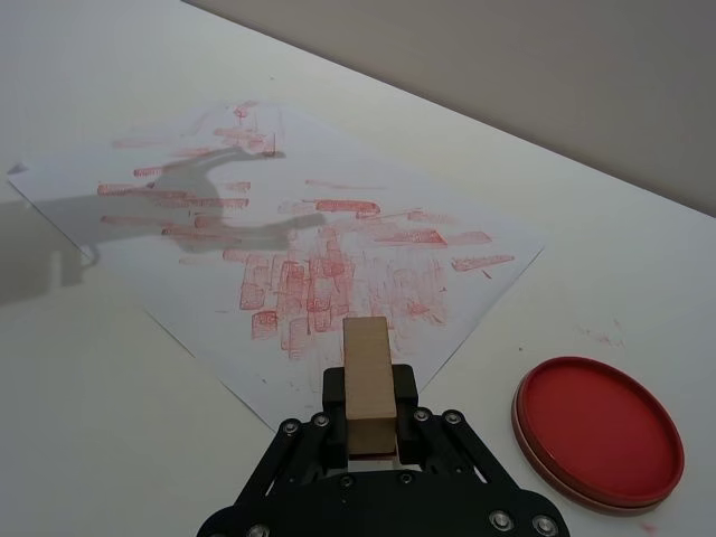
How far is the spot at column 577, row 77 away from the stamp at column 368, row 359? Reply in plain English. About 33.0 centimetres.
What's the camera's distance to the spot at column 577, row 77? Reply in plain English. It's 36.2 centimetres away.
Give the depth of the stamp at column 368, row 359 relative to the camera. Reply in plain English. It's roughly 16.1 centimetres from the lens.
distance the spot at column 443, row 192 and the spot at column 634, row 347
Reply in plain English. Roughly 15.4 centimetres in a straight line.
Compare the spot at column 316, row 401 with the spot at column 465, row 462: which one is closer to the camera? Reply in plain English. Should be the spot at column 465, row 462.
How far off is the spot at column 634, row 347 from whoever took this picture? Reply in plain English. 22.8 centimetres, roughly.
